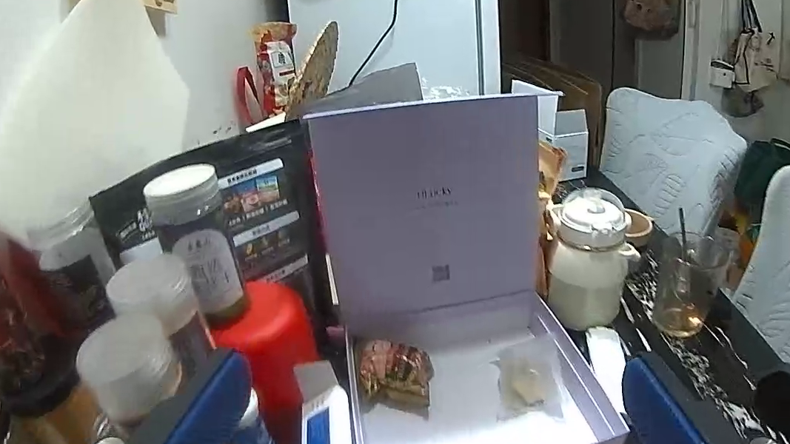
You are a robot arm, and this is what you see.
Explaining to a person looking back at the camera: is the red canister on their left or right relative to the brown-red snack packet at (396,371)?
right
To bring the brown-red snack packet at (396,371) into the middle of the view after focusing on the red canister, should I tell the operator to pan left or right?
right
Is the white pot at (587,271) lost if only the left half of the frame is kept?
yes
